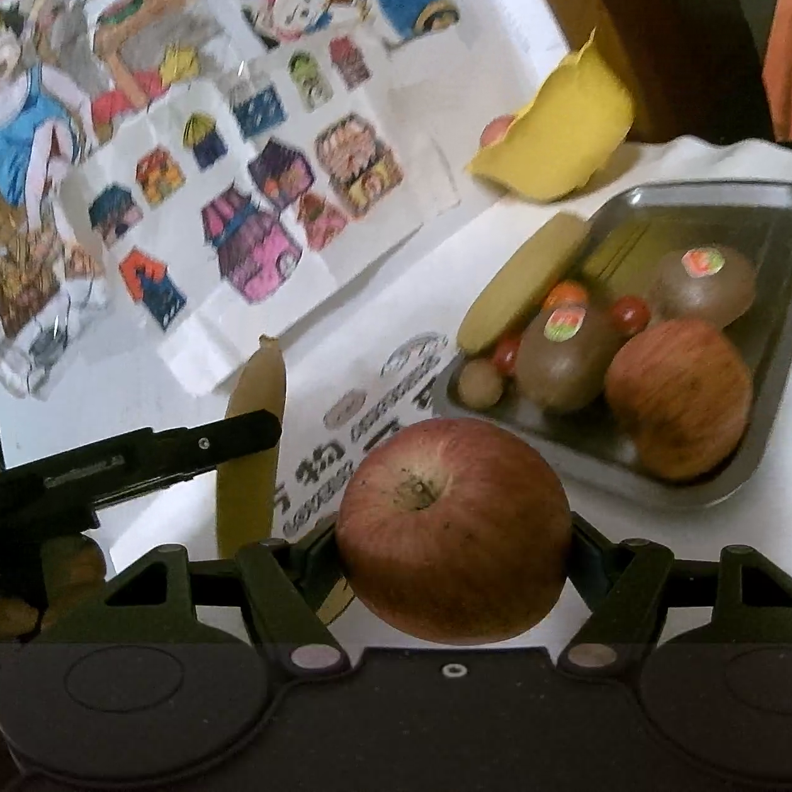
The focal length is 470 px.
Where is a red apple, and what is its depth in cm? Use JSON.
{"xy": [452, 530], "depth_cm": 9.8}
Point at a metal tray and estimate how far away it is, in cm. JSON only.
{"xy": [790, 325], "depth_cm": 19.7}
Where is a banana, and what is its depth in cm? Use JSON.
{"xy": [531, 282], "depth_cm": 28.1}
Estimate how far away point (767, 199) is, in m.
0.285
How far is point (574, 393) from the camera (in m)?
0.229
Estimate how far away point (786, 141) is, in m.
0.524
